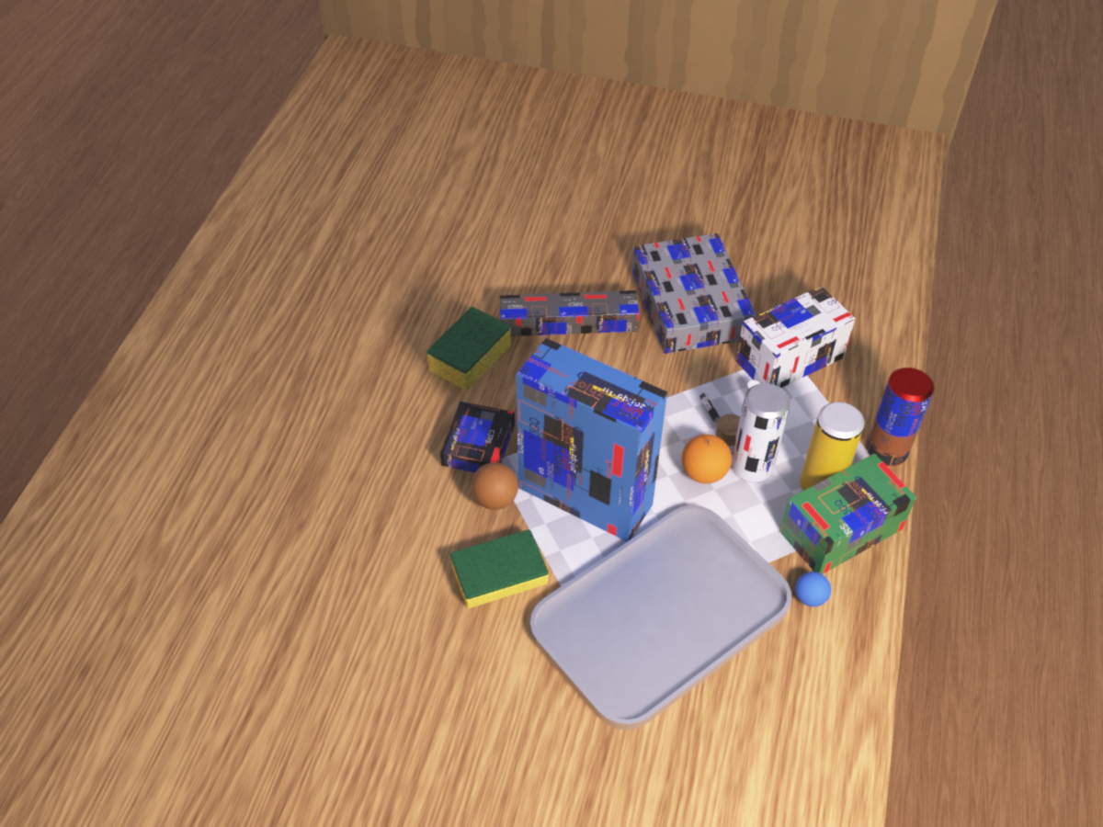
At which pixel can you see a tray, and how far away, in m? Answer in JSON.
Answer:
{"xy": [659, 616], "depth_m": 1.361}

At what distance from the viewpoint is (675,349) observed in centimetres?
161.8

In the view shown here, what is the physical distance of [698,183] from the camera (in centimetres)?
184.6

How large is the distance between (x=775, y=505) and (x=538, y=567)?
0.308 metres

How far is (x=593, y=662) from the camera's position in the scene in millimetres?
1324

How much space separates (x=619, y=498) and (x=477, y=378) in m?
0.311

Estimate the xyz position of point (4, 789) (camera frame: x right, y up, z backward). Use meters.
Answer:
(-0.562, -0.386, -1.231)

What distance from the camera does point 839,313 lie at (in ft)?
5.122

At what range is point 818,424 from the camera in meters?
1.382

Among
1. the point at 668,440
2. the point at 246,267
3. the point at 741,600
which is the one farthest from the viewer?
the point at 246,267

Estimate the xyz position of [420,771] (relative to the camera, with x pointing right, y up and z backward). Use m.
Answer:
(-0.136, -0.372, -1.247)

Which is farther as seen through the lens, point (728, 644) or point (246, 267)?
point (246, 267)

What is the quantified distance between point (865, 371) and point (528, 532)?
526 millimetres

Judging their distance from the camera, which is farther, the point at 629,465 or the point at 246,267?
the point at 246,267

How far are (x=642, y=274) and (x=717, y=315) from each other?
0.429 ft

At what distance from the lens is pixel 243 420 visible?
1.542m

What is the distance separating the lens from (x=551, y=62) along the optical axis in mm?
2018

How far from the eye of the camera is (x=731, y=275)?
65.05 inches
